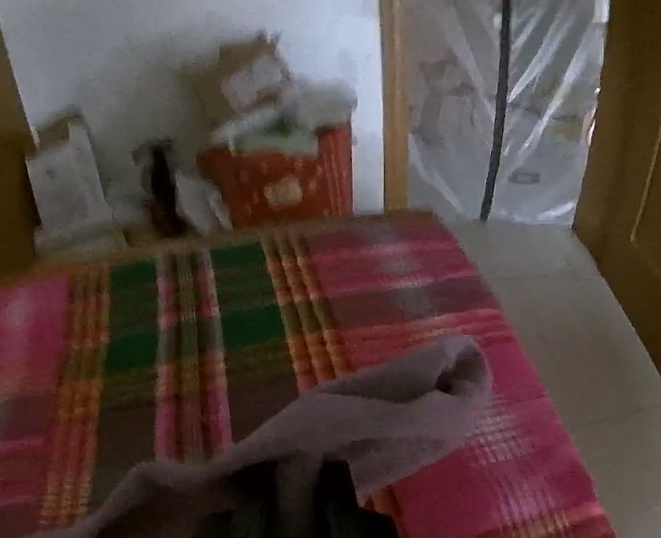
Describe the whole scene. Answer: A soft greyish-purple cloth lies across a plaid surface in pink, green and orange, with dark gripper jaws at the bottom edge. Behind it, a red container and other cluttered items stand against a pale wall. To the right is a doorway covered by a clear plastic sheet, with a pale tiled floor in front of it.
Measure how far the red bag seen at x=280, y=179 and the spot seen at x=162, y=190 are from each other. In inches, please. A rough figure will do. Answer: 16 inches or so.
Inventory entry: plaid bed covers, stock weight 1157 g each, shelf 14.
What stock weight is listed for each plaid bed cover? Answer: 1157 g
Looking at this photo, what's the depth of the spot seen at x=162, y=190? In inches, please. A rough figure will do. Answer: Approximately 45 inches.
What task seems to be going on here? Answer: A gripper seems to be handling a piece of cloth, perhaps to fold or straighten it.
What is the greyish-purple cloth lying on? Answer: The greyish-purple cloth is lying on a colourful plaid cover.
